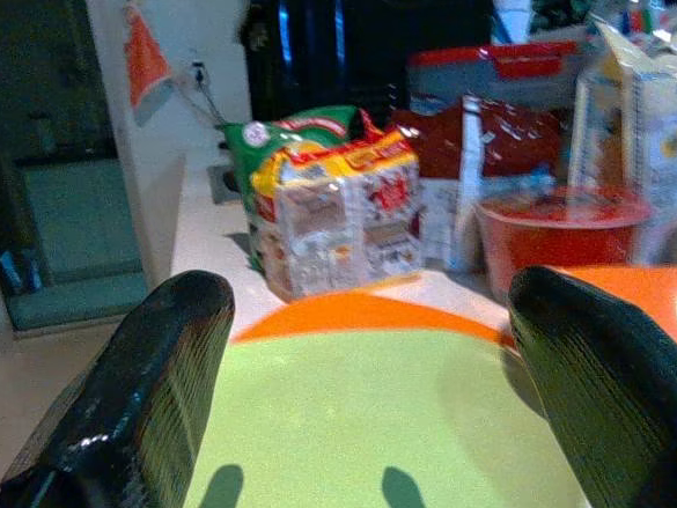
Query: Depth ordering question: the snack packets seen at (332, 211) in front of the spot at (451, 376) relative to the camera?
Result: no
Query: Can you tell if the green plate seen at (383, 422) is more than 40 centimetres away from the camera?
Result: no
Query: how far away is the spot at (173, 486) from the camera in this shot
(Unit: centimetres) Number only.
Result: 7
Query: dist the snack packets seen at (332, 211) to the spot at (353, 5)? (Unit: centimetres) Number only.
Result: 27
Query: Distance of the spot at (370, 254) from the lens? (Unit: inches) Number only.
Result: 17
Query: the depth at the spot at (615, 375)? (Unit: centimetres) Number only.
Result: 7
